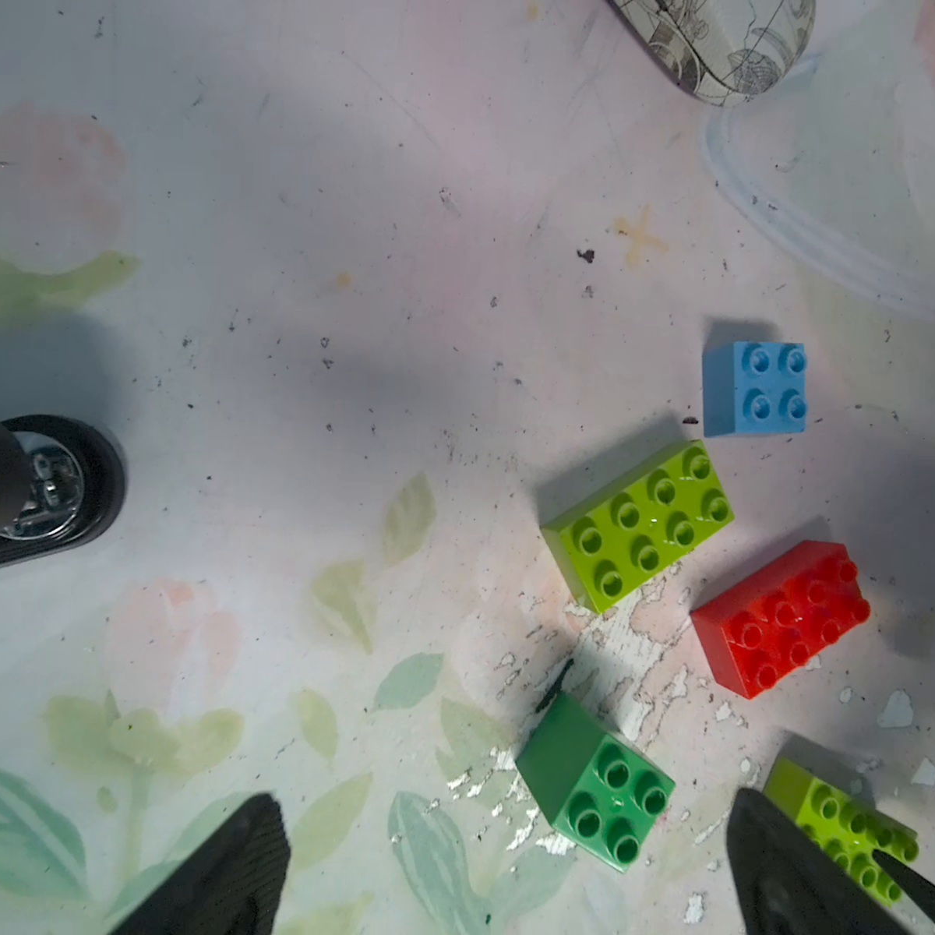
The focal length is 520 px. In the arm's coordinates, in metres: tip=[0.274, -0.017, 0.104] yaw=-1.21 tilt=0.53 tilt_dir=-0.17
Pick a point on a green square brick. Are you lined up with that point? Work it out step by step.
Green square brick: pixel (600, 790)
Where the gripper would land: (429, 646)
Offset right in the image ≈ 0.048 m
Offset up in the image ≈ -0.036 m
Image right, in the arm's axes = (cos(yaw), sin(yaw)) = (cos(-1.21), sin(-1.21)) = (0.353, -0.936)
Image up, in the arm's axes = (-sin(yaw), cos(yaw)) = (0.936, 0.353)
Move = offset right × image right + offset up × image up = 0.048 × (0.353, -0.936) + (-0.036) × (0.936, 0.353) = (-0.017, -0.058) m
Goal = tip + move = (0.274, -0.017) + (-0.017, -0.058) = (0.257, -0.075) m
Distance to move = √((-0.017)² + (-0.058)²) = 0.060 m
Lined up (within 0.02 m)? 0.060 ≥ 0.02, so no
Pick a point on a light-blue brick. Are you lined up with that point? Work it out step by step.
Light-blue brick: pixel (750, 375)
Where the gripper would land: (429, 646)
Offset right in the image ≈ 0.117 m
Offset up in the image ≈ 0.090 m
Image right, in the arm's axes = (cos(yaw), sin(yaw)) = (cos(-1.21), sin(-1.21)) = (0.353, -0.936)
Image up, in the arm's axes = (-sin(yaw), cos(yaw)) = (0.936, 0.353)
Move = offset right × image right + offset up × image up = 0.117 × (0.353, -0.936) + 0.090 × (0.936, 0.353) = (0.126, -0.078) m
Goal = tip + move = (0.274, -0.017) + (0.126, -0.078) = (0.400, -0.095) m
Distance to move = √(0.126² + (-0.078)²) = 0.148 m
Lined up (within 0.02 m)? 0.148 ≥ 0.02, so no
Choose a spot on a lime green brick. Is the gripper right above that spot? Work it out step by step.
Lime green brick: pixel (615, 540)
Where the gripper would land: (429, 646)
Offset right in the image ≈ 0.063 m
Offset up in the image ≈ 0.034 m
Image right, in the arm's axes = (cos(yaw), sin(yaw)) = (cos(-1.21), sin(-1.21)) = (0.353, -0.936)
Image up, in the arm's axes = (-sin(yaw), cos(yaw)) = (0.936, 0.353)
Move = offset right × image right + offset up × image up = 0.063 × (0.353, -0.936) + 0.034 × (0.936, 0.353) = (0.054, -0.047) m
Goal = tip + move = (0.274, -0.017) + (0.054, -0.047) = (0.328, -0.064) m
Distance to move = √(0.054² + (-0.047)²) = 0.072 m
Lined up (within 0.02 m)? 0.072 ≥ 0.02, so no
